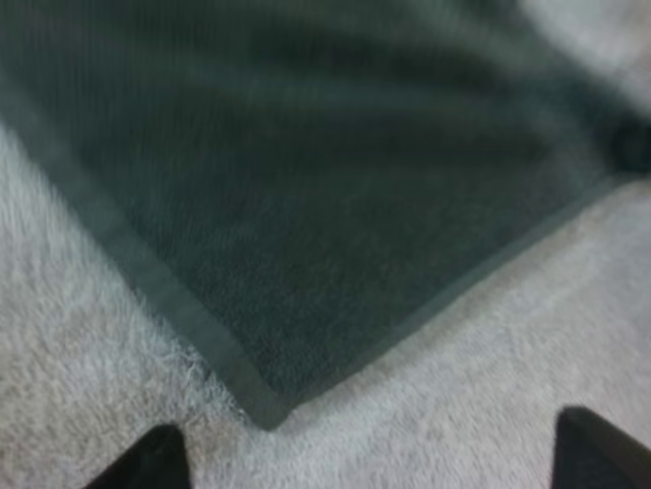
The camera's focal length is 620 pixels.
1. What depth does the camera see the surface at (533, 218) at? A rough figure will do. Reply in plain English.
From the viewpoint of this photo, the surface at (533, 218) is 10 inches away.
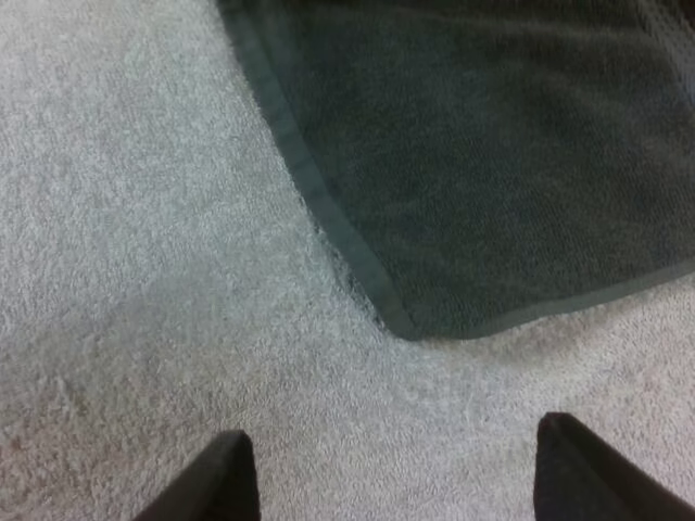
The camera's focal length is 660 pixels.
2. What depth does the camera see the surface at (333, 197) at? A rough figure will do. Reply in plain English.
From the viewpoint of this photo, the surface at (333, 197) is 12 inches away.
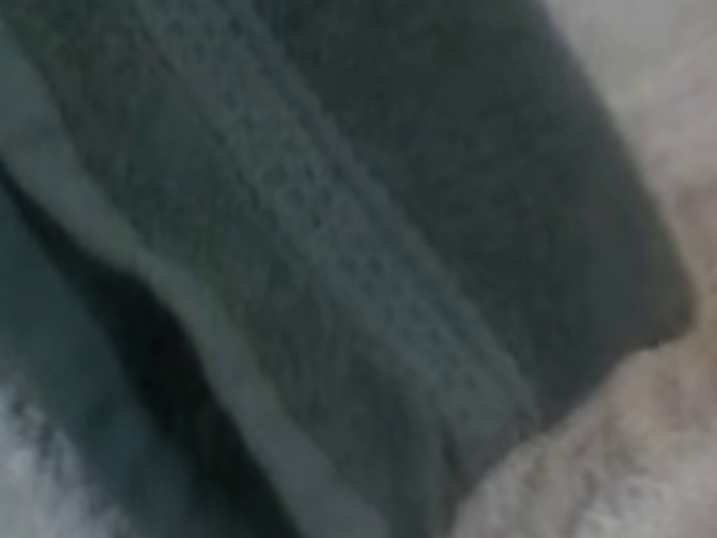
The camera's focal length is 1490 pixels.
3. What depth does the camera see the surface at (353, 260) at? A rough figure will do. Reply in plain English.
From the viewpoint of this photo, the surface at (353, 260) is 11 inches away.
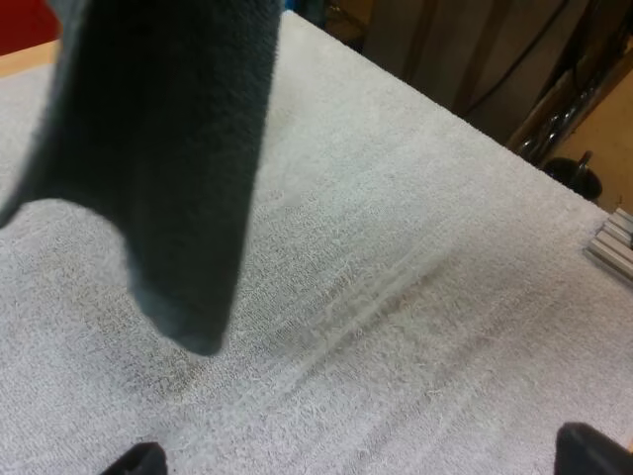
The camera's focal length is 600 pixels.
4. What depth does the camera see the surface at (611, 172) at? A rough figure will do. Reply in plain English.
From the viewpoint of this photo, the surface at (611, 172) is 65 inches away.
